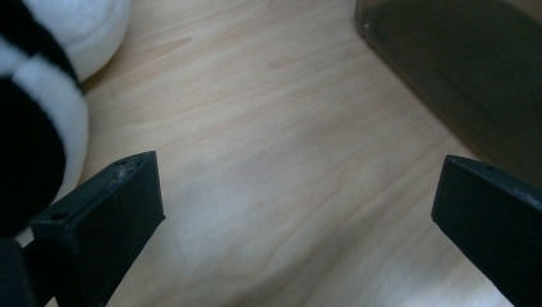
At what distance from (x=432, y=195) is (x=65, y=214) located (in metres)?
0.15

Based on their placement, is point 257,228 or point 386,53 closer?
point 257,228

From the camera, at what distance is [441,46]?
190mm

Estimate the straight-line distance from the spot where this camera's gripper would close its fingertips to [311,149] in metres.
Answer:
0.04

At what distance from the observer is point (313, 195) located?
14.1 cm

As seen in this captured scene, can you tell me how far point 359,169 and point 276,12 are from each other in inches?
5.41

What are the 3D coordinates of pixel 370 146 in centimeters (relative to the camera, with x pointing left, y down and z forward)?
(-5.6, -0.4, 15.4)

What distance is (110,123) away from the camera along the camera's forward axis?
163 millimetres

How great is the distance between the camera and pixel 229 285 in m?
0.12

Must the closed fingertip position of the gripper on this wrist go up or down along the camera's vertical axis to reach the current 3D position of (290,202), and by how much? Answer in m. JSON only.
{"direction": "down", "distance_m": 0.018}

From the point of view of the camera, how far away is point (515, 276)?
6.6cm

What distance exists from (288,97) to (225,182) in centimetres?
6.5

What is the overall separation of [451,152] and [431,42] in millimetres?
88

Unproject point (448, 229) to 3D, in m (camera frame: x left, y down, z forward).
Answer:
(-0.055, 0.024, 0.085)

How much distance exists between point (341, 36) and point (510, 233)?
16.5 cm

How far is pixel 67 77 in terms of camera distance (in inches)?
4.83

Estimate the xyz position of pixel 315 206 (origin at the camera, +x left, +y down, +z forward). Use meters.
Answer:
(-0.023, 0.027, 0.138)

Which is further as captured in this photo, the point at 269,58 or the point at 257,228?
the point at 269,58

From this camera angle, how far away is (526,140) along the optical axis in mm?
154

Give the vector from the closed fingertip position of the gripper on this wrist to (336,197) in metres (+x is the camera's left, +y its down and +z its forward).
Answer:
(-0.023, 0.016, 0.028)

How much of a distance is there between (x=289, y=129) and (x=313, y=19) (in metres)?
0.10

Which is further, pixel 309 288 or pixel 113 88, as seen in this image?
pixel 113 88

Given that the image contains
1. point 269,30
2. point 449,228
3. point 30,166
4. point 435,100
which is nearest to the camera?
point 449,228

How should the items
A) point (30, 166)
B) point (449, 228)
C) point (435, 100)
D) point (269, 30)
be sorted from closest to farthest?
1. point (449, 228)
2. point (30, 166)
3. point (435, 100)
4. point (269, 30)

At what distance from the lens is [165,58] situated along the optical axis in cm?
18.7

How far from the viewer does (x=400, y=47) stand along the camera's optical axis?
19.0 cm

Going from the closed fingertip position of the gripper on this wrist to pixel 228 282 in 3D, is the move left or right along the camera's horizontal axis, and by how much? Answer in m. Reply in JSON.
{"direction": "left", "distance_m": 0.029}
